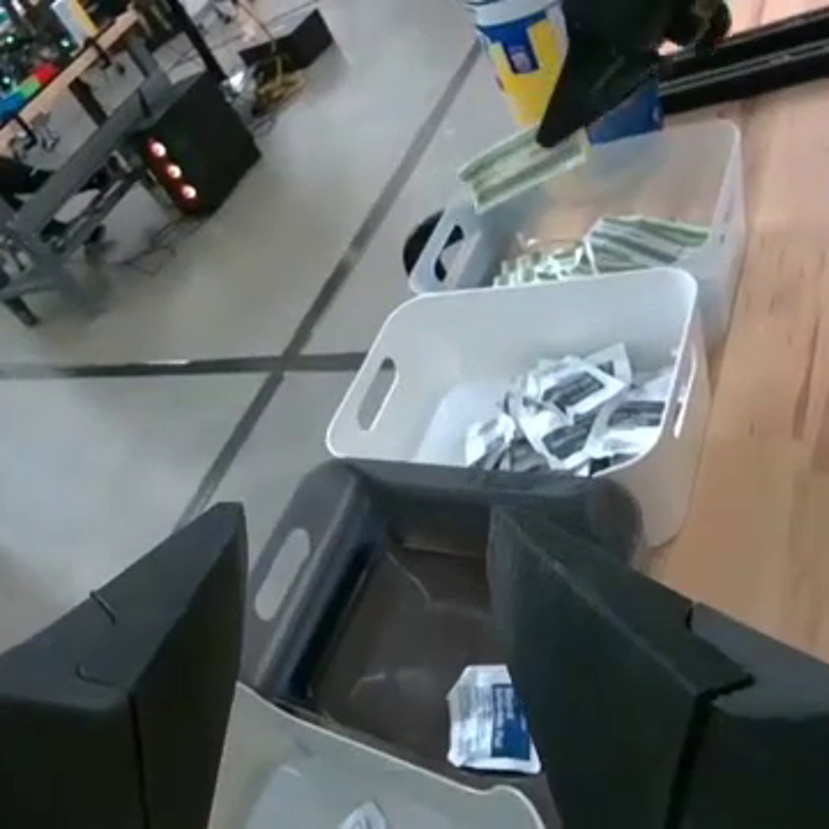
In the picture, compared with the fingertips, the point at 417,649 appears lower.
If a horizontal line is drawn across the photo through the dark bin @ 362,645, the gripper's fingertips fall above it.
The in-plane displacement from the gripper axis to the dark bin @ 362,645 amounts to 1.8 centimetres right and 22.2 centimetres down.
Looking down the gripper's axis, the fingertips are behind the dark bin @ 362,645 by 27.6 centimetres.
